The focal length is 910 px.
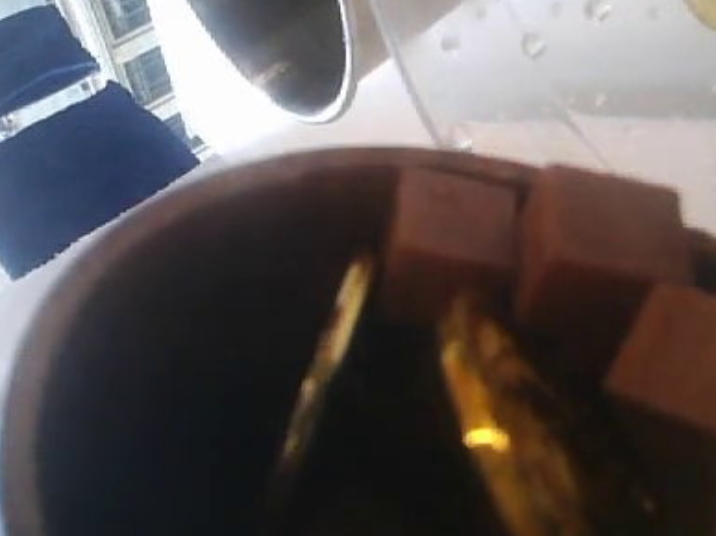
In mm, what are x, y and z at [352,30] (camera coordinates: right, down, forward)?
(-1, -45, 172)

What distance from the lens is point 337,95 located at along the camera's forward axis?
205 millimetres

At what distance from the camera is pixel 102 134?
4.501ft

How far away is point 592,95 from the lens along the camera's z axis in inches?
12.88

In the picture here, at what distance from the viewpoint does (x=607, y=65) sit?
0.313 metres

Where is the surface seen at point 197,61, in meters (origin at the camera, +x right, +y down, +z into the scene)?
(-0.113, -0.145, 0.644)

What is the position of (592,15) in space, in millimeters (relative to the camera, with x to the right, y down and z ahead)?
(79, -84, 306)

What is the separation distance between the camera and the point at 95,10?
8.305ft

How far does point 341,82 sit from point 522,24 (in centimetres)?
15.3

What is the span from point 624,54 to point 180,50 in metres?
0.428

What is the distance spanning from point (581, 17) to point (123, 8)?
96.38 inches

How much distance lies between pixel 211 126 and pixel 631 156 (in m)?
0.425

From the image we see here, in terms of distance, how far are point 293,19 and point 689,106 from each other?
137 mm

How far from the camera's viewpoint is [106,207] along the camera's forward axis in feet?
4.246

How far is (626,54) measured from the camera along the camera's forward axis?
0.995 feet

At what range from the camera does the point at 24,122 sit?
4.672 ft

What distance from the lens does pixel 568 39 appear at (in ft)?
1.057
